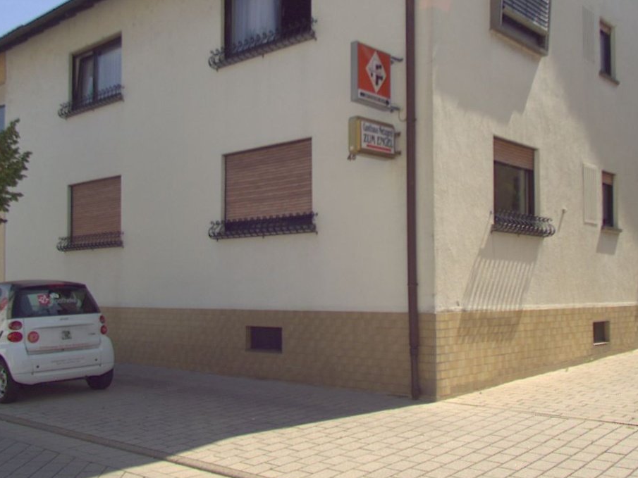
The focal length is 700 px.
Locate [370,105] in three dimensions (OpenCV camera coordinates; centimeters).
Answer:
(69, -174, 959)

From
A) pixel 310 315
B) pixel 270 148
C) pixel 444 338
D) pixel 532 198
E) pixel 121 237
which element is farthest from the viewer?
pixel 121 237

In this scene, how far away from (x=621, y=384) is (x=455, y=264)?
9.39 ft

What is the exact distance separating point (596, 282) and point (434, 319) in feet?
16.8

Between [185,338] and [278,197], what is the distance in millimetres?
3017

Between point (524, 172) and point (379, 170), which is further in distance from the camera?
point (524, 172)

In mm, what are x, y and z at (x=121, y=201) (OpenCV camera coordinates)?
(-3847, -705, 13526)

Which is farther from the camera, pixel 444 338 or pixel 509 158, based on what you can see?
pixel 509 158

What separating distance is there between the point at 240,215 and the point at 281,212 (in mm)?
867

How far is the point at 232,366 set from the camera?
11071mm

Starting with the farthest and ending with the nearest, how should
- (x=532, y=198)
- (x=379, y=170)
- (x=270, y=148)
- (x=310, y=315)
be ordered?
(x=532, y=198)
(x=270, y=148)
(x=310, y=315)
(x=379, y=170)

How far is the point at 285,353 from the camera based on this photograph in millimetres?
10347

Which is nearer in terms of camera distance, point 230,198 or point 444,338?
point 444,338

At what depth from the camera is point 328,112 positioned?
10.0 m

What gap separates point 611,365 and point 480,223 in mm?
3684

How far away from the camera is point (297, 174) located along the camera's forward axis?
1052cm

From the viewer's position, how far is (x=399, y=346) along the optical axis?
29.7 ft

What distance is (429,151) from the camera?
8936mm

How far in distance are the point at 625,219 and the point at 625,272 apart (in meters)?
0.99

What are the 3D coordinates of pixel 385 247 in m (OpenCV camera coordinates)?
(0.87, 0.11, 9.27)

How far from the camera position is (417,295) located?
28.9 ft

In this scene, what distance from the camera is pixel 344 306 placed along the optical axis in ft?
31.8

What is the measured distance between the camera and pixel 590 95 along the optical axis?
12714 millimetres
